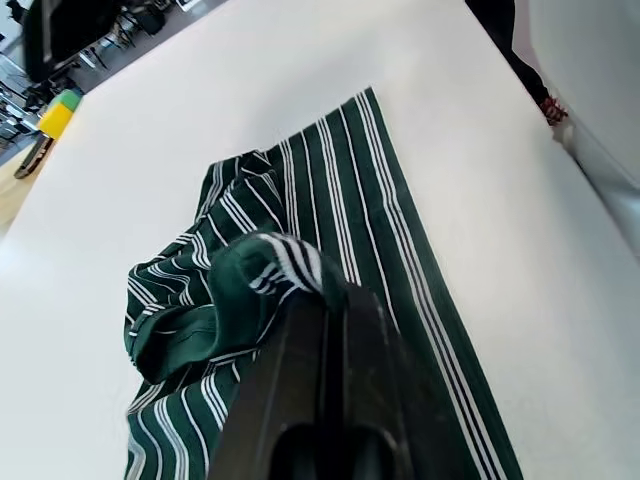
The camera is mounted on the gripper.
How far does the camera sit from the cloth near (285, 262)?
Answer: About 0.077 metres.
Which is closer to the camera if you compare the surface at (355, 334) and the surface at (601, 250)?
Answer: The surface at (355, 334).
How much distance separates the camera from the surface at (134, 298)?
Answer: About 0.239 metres.
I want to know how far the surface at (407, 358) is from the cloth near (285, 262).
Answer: About 0.037 metres.
